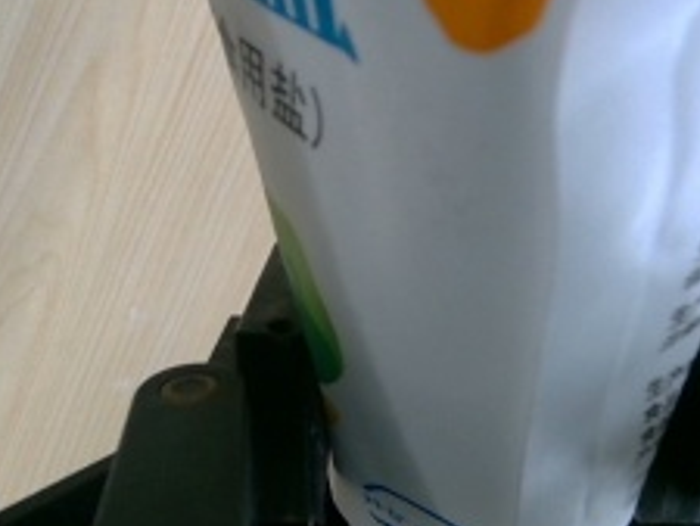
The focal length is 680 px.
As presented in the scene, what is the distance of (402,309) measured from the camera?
64 millimetres

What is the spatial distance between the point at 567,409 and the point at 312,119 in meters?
0.037

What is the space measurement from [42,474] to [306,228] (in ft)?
1.023

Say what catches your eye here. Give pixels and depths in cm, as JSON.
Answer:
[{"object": "pouch", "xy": [514, 175], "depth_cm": 5.0}]

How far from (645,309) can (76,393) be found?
1.001ft

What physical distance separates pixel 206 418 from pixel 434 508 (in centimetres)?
2.9

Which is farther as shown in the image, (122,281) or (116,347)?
(116,347)

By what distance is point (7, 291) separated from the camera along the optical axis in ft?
0.803

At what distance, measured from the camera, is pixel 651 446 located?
0.076 metres

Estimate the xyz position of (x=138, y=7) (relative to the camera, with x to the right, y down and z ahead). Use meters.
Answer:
(-0.071, -0.087, 0.230)

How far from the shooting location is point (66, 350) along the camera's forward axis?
29.4cm

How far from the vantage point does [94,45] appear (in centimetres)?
22.2

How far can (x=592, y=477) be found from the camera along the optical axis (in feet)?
0.243

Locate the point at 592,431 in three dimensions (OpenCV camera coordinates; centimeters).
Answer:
(2.5, 1.7, 6.9)

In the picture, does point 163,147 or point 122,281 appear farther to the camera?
point 122,281

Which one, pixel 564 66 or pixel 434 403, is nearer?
pixel 564 66

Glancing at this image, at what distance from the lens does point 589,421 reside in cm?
6.8

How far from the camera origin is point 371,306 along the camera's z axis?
0.066 m
